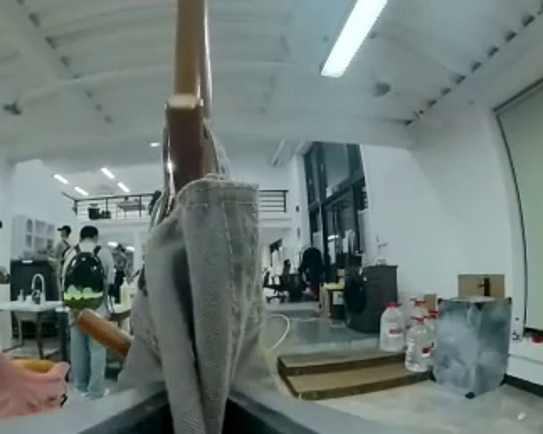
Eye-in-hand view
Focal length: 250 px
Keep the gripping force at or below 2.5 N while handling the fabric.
Estimate how far from the lens the spot near x=190, y=26 is.
0.21 metres.
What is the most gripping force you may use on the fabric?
I may use at most 2.5 N of gripping force.
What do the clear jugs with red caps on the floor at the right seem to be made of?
Clear plastic
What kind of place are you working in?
A large indoor workspace with white walls
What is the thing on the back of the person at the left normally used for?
Carrying belongings
does the grey cloth near x=202, y=312 sit further than 0.05 metres away from the lens
Yep.
Give me the range from the camera to the spot at x=397, y=135.
3.78 metres.
